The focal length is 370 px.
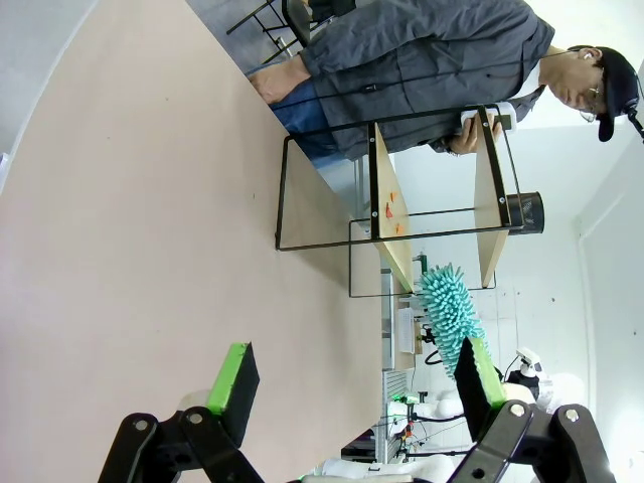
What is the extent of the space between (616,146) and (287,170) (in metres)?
2.793

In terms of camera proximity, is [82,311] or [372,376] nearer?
[82,311]

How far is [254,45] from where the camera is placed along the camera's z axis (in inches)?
79.67

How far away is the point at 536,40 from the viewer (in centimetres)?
57.7

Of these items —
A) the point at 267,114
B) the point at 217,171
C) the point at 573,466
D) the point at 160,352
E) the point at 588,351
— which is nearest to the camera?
the point at 573,466

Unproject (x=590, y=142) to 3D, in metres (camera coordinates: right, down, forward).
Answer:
(1.986, -0.774, 2.100)

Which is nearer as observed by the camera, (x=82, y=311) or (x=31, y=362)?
(x=31, y=362)

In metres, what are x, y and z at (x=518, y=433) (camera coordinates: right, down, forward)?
(0.052, 0.050, 0.078)

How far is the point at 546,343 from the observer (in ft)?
10.003

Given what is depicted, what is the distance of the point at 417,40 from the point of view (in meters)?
0.620

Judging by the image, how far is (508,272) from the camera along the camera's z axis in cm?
342.9

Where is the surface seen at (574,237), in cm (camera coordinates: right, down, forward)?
(264.5, -9.4, 318.6)

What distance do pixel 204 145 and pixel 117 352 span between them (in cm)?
25.1

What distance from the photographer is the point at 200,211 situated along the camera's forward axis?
15.16 inches

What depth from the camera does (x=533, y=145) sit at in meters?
2.282

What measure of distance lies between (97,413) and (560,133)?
2.814 meters

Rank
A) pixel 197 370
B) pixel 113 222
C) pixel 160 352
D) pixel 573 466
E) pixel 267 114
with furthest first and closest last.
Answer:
pixel 267 114
pixel 197 370
pixel 160 352
pixel 113 222
pixel 573 466

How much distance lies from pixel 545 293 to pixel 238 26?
3554 millimetres

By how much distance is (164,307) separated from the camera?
318 millimetres

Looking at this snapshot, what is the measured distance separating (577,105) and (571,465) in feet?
2.794

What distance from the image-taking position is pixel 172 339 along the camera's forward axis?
0.323 m

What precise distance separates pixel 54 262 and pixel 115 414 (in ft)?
0.428

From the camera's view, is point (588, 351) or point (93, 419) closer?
point (93, 419)
